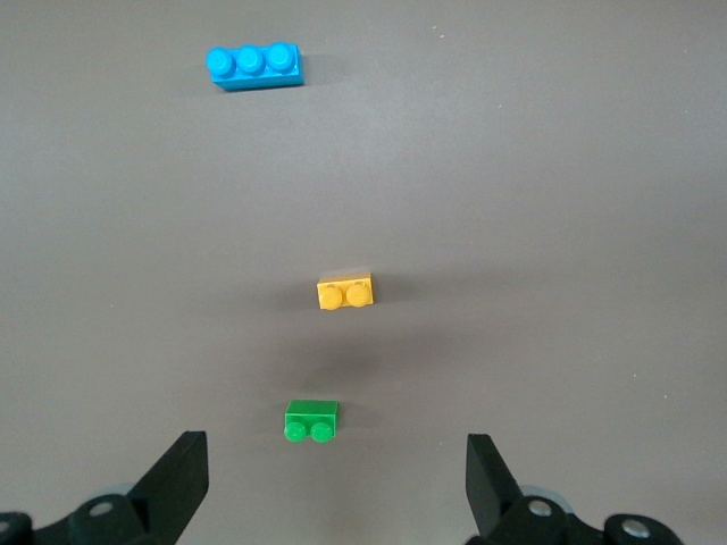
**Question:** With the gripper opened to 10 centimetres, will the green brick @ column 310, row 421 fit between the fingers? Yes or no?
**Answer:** yes

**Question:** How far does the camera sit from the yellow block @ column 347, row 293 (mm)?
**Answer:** 516 millimetres

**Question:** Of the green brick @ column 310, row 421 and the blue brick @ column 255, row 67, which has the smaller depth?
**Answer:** the blue brick

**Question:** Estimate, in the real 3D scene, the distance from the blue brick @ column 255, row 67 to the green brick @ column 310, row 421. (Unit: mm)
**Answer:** 409 millimetres

